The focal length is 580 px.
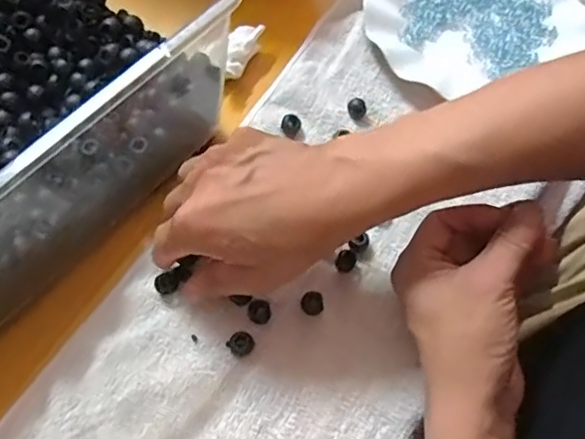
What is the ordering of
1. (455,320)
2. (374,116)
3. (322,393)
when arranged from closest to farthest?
(455,320) → (322,393) → (374,116)

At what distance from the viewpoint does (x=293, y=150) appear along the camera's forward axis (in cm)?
33.9

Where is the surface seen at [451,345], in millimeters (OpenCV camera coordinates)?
(84, 67, 305)

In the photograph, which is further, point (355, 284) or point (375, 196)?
point (355, 284)

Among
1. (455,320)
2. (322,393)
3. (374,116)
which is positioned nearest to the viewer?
(455,320)

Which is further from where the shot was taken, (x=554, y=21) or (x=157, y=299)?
(x=554, y=21)

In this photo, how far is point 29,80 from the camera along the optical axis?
42.7 centimetres

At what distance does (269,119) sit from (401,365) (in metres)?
0.210

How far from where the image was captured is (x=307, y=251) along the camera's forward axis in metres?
0.327

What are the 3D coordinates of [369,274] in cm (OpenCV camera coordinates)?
(5.3, 3.8, 40.1)

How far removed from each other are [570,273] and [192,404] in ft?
1.020

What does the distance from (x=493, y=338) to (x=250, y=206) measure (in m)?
0.147

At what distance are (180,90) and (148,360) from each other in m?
0.205

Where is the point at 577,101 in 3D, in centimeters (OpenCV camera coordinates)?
(15.2, -6.3, 30.9)

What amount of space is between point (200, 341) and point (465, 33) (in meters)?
0.334

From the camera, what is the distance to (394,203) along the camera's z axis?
0.318 m

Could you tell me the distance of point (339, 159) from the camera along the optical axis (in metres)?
0.322

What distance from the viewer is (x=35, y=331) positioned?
389mm

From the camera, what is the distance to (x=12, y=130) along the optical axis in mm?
409

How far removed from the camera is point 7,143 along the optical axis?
0.401 m

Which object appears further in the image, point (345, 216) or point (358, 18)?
point (358, 18)

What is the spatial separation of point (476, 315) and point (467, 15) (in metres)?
0.300

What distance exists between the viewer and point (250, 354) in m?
0.374
